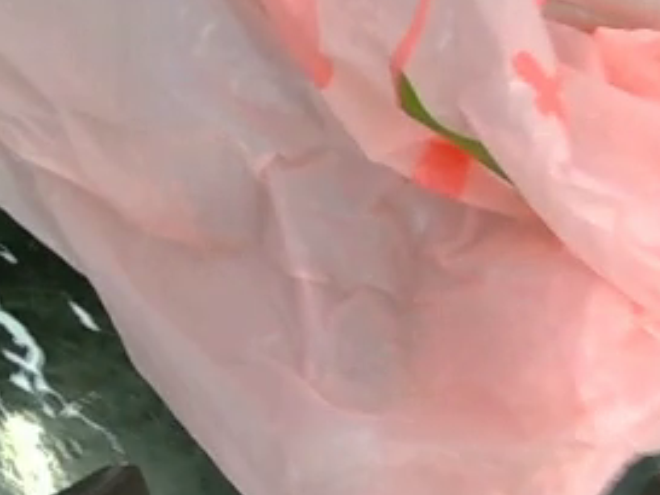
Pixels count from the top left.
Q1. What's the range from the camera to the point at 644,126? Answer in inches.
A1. Roughly 6 inches from the viewpoint.

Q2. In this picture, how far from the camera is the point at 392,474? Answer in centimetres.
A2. 17 centimetres or so.

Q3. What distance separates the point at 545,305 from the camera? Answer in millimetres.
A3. It's about 164 millimetres away.

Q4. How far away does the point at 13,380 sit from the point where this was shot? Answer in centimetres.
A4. Roughly 29 centimetres from the viewpoint.

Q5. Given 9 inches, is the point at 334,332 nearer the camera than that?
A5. yep

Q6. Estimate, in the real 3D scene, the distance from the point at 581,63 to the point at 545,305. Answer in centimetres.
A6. Straight line: 4 centimetres.

